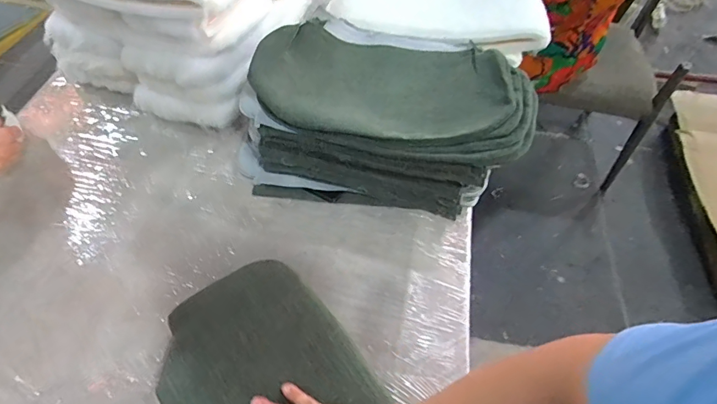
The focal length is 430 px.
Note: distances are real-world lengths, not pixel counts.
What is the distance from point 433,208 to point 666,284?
3.779 feet

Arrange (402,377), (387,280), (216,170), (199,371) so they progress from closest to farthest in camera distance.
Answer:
(199,371) < (402,377) < (387,280) < (216,170)

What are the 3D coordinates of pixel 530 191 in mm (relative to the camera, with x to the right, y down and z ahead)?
(674, -44, 1768)

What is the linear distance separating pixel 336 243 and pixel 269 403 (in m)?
0.284

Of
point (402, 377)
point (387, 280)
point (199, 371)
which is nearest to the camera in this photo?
point (199, 371)

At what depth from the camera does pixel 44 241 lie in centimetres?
74.9

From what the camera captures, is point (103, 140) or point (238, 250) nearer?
point (238, 250)

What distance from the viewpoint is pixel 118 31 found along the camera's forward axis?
31.11 inches

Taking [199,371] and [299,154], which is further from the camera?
[299,154]

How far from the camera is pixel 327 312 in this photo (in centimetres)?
66.4

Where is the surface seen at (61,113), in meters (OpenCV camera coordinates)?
(-0.672, -0.199, 0.930)

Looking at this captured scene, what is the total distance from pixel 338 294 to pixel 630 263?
4.287ft

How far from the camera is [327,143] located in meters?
0.742

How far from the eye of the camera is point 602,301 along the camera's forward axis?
4.961 ft

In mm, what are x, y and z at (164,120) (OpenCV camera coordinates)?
(-426, -179, 919)

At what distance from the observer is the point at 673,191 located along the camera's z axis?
1725mm

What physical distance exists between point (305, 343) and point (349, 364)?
67mm

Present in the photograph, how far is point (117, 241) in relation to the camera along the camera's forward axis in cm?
75.0

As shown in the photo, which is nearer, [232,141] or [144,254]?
[144,254]

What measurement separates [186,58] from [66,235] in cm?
39.2

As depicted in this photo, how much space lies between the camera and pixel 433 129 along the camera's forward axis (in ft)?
2.408

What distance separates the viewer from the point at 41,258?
72.9 cm

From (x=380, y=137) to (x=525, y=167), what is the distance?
1.305 m
